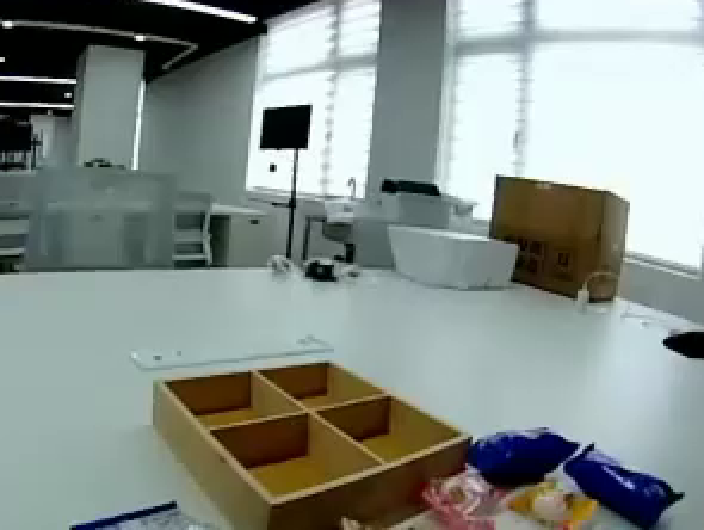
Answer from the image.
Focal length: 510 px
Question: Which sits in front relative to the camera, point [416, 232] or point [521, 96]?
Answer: That's point [416, 232].

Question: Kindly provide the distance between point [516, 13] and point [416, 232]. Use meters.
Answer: About 2.07 metres, straight-line.

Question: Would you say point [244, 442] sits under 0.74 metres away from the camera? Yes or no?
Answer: yes

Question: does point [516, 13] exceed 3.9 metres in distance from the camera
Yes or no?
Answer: no

